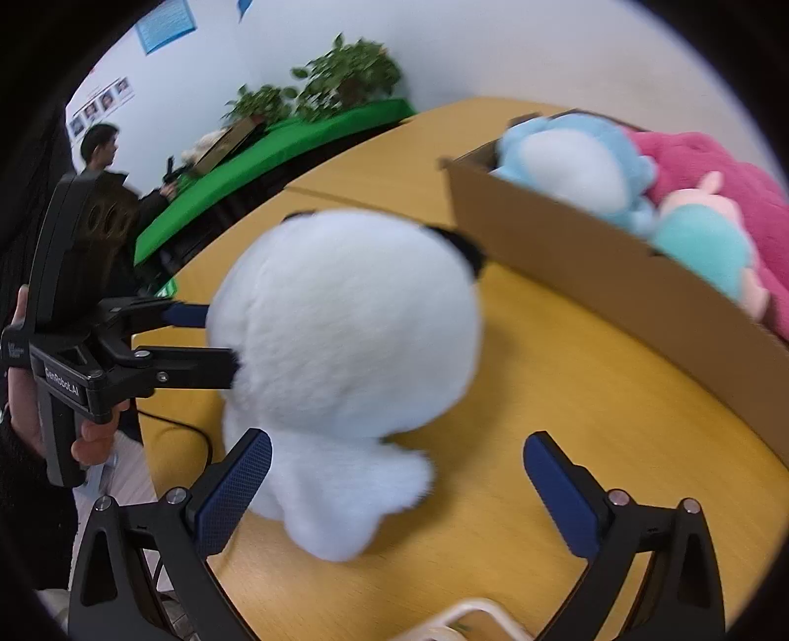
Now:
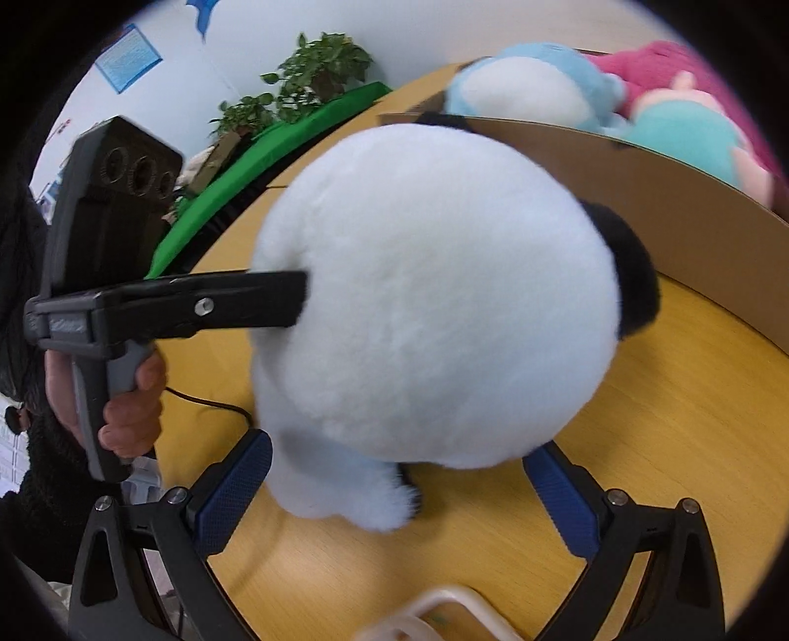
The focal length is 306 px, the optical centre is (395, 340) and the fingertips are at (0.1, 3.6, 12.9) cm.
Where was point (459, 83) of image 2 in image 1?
[516, 141]
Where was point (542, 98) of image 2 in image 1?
[592, 180]
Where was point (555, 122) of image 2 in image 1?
[597, 208]
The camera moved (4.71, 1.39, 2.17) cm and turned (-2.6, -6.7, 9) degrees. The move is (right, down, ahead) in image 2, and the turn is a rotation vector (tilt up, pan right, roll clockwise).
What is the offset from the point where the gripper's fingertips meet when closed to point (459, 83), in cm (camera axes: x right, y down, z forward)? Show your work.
In image 1: (516, 141)
Lens distortion: significant, but it mostly cancels in the depth
Without the rotation = (516, 141) rotated by (2.6, 6.7, -9) degrees = (527, 89)
Disparity in x = 527 - 459 = 68 px
Pixels from centre = 527 - 395 = 132 px
Depth = (focal length × move right - pixels from centre × move ahead) / disparity = (306 × 4.71 - 132 × 2.17) / 68 = (1441.26 - 286.44) / 68 = 1154.82 / 68 = 17.0 cm
Right of the camera ≈ 5.0 cm
Down from the camera ≈ -20.1 cm
From the fingertips = (right, down, depth) - fingertips = (5.0, -20.1, 17.0) - (0.1, 3.6, 12.9) = (4.9, -23.7, 4.1) cm
Would closing now pinch that exact spot? no
